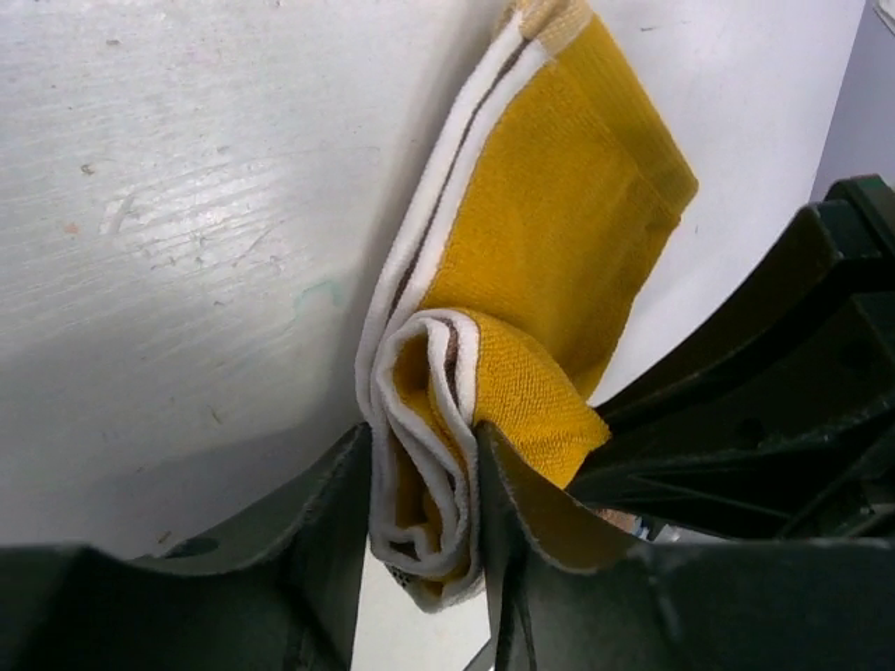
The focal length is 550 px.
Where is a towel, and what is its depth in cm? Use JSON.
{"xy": [557, 185], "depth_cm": 17.0}
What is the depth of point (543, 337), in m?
0.181
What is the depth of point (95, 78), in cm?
8.6
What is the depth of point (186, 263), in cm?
10.6
